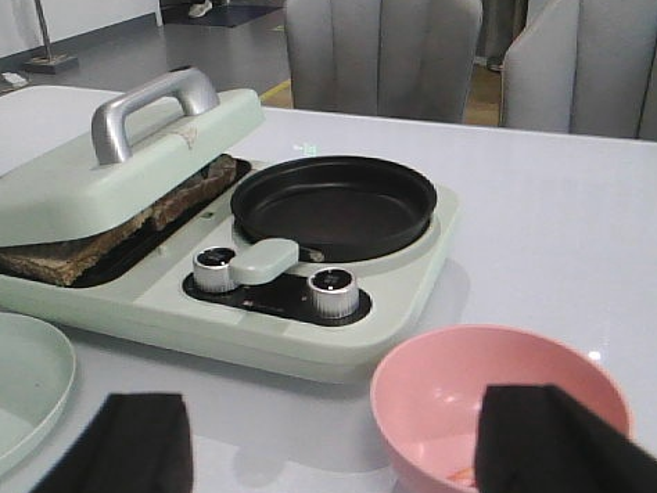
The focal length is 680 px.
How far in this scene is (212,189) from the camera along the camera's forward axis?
596mm

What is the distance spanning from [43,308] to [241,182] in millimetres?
185

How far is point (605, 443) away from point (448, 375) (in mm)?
330

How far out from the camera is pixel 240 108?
58.5 cm

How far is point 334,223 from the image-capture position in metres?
0.55

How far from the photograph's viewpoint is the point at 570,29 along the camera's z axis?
123.6 centimetres

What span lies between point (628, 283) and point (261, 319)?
0.32 metres

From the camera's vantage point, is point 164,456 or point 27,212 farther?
point 27,212

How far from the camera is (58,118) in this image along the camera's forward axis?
994 millimetres

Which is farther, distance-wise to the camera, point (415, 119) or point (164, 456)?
point (415, 119)

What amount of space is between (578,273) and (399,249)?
18.1cm

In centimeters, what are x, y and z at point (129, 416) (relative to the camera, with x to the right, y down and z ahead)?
(-2.9, 2.5, 10.0)

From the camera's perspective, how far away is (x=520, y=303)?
0.54m

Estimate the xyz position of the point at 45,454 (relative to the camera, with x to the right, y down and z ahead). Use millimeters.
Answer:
(-172, 126, 412)

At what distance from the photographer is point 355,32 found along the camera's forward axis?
1.78 meters

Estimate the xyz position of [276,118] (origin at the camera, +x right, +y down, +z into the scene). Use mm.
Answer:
(-74, -181, 965)

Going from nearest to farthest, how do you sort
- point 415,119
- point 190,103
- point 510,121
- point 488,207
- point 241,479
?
point 241,479 < point 190,103 < point 488,207 < point 510,121 < point 415,119

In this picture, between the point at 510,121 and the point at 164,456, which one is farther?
the point at 510,121

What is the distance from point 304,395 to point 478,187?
0.38m

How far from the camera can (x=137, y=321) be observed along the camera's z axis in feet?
1.49

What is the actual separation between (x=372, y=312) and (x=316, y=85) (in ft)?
4.71

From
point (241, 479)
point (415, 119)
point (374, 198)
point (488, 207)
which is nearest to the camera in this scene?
point (241, 479)

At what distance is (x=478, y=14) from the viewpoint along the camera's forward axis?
1636 mm
